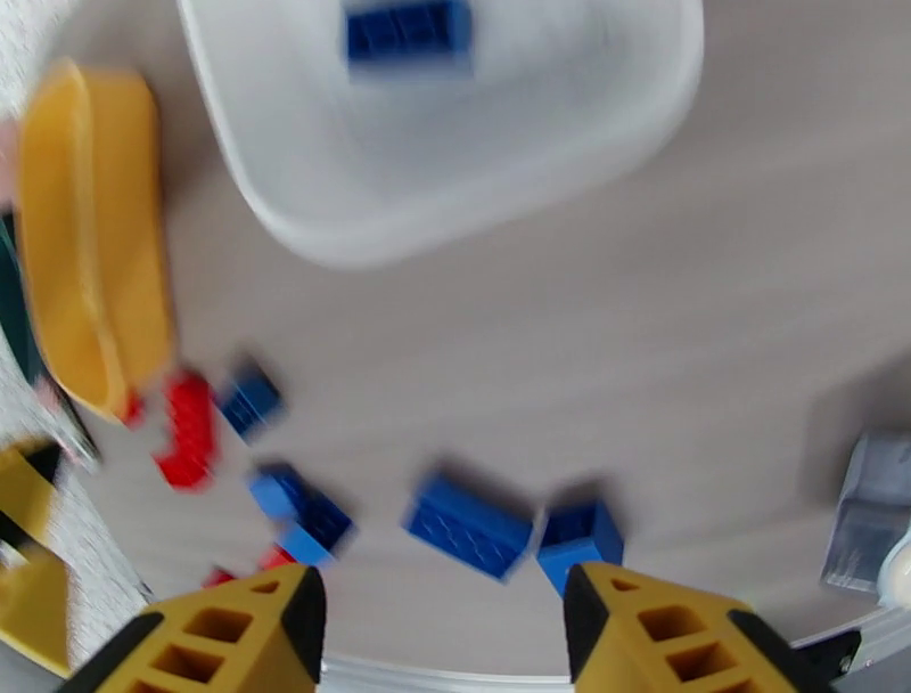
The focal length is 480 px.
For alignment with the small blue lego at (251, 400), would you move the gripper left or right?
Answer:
left
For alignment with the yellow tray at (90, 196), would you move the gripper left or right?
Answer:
left
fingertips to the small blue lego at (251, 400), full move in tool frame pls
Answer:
left: 4.6 inches / down: 2.3 inches / forward: 6.2 inches
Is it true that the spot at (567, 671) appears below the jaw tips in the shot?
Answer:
yes
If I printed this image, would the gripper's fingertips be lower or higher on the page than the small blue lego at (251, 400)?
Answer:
lower
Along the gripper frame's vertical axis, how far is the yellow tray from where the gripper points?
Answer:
up: 2.8 inches
